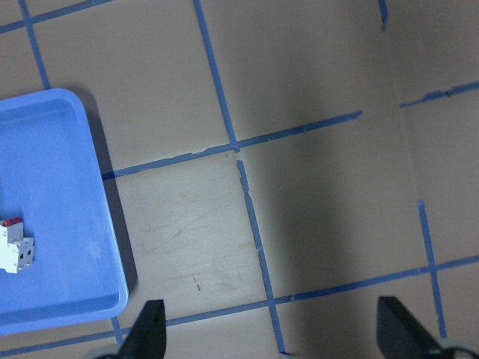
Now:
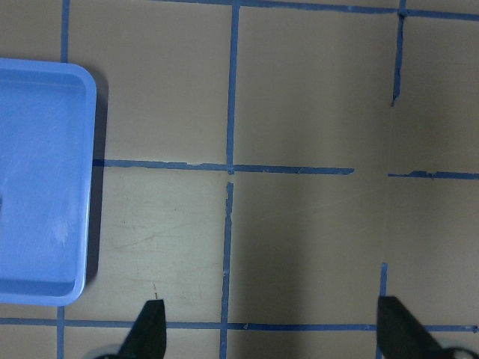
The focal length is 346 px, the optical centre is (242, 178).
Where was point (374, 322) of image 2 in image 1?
[425, 263]
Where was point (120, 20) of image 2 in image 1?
[88, 31]
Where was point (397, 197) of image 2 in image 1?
[417, 127]
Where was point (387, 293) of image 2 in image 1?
[431, 230]
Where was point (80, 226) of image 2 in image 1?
[108, 240]
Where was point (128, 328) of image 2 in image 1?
[181, 324]
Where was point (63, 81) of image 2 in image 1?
[53, 107]
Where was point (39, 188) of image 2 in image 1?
[62, 214]
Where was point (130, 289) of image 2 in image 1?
[172, 287]
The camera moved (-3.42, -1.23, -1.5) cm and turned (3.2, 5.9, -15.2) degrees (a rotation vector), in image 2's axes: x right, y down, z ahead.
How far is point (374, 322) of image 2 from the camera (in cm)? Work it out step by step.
Same point in image 1: (425, 263)
Lens distortion: small
With the camera's turn undone = (425, 263) rotated by (-3.2, -5.9, 15.2) degrees = (355, 319)
Disparity in x = 355 − 374 = -19 px
Pixels from centre = 355 − 242 = 113 px
Depth = (focal length × move right − pixels from centre × move ahead) ÷ disparity = (346 × (-3.42) − 113 × (-1.5)) ÷ (-19) = (-1183.32 − (-169.5)) ÷ (-19) = -1013.82 ÷ (-19) = 53.4 cm
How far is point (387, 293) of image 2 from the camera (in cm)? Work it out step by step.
Same point in image 1: (431, 230)
Lens distortion: small
With the camera's turn undone = (431, 230) rotated by (-3.2, -5.9, 15.2) degrees = (368, 289)
Disparity in x = 368 − 387 = -19 px
Pixels from centre = 368 − 242 = 126 px
Depth = (focal length × move right − pixels from centre × move ahead) ÷ disparity = (346 × (-3.42) − 126 × (-1.5)) ÷ (-19) = (-1183.32 − (-189)) ÷ (-19) = -994.32 ÷ (-19) = 52.3 cm
